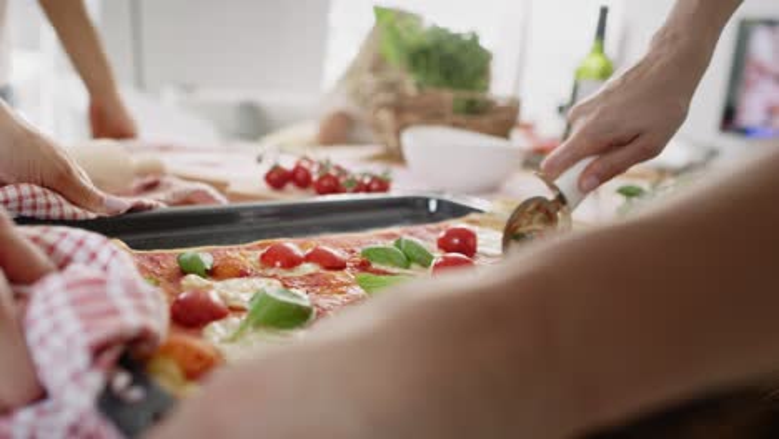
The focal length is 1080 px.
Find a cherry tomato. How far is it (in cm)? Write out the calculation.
Position in the image: (197, 308)
Opposite edges: (170, 310), (227, 308)
Apparent size = √((227 - 170)² + (310 - 308)²) = 57 px
Actual size ≈ 3.1 cm
Distance from the camera = focal length · actual size / apparent size = 1080 · 3.1 / 57 = 58.7 cm
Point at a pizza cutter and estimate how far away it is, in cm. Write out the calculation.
Position in the image: (546, 208)
Opposite edges: (503, 248), (595, 158)
Apparent size = √((595 - 503)² + (248 - 158)²) = 129 px
Actual size ≈ 8.8 cm
Distance from the camera = focal length · actual size / apparent size = 1080 · 8.8 / 129 = 73.7 cm
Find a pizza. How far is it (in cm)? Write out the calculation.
Position in the image: (290, 288)
Opposite edges: (170, 321), (500, 228)
Apparent size = √((500 - 170)² + (321 - 228)²) = 343 px
Actual size ≈ 21.4 cm
Distance from the camera = focal length · actual size / apparent size = 1080 · 21.4 / 343 = 67.4 cm
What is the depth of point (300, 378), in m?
0.428
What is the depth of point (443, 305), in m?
0.432
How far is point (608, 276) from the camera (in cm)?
43.9
